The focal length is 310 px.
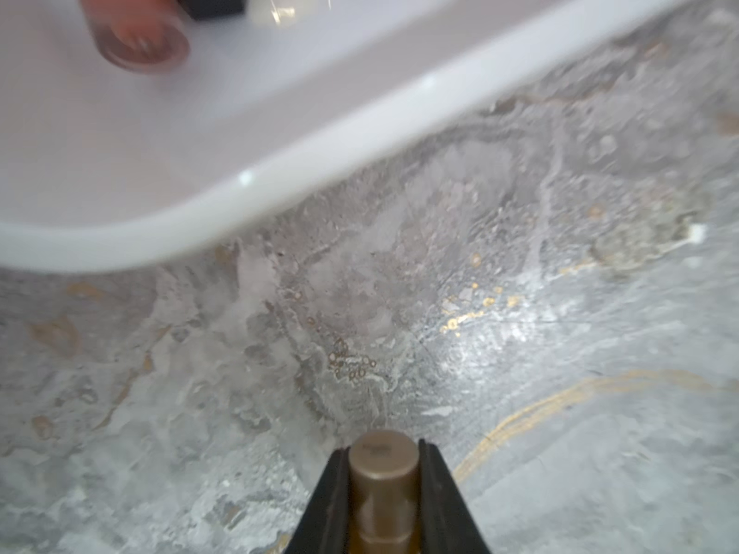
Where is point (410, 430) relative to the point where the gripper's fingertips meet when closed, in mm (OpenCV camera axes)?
(11, 0, 19)

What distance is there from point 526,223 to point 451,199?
0.089 feet

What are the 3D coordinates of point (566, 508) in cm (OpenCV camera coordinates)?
(7.7, 8.5, 11.6)

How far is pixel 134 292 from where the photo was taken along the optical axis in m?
0.11

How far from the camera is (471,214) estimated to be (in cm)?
10.3

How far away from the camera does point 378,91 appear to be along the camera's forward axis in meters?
0.10

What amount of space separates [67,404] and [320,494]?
104 mm

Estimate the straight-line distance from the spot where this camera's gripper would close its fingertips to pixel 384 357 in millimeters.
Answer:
30

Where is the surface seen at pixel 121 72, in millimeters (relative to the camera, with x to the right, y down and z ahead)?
(-75, -58, 99)

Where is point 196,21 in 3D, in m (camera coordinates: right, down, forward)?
(-0.051, -0.071, 0.097)

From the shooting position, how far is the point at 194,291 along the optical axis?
108 mm

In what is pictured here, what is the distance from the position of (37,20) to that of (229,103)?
0.06 m

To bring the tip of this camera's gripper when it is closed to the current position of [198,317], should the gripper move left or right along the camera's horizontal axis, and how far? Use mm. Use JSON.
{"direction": "left", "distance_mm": 63}

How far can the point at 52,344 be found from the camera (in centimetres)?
11.1

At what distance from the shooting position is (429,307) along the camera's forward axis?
4.22 inches

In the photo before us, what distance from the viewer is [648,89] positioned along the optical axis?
9.8 cm

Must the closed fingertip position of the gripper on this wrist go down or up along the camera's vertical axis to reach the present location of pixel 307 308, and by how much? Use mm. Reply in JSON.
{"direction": "up", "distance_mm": 42}

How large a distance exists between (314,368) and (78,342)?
0.265 feet

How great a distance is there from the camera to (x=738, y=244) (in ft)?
0.34

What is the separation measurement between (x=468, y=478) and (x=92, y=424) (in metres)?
0.14

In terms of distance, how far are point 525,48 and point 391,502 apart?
0.13 meters

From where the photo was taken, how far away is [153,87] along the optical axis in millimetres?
100
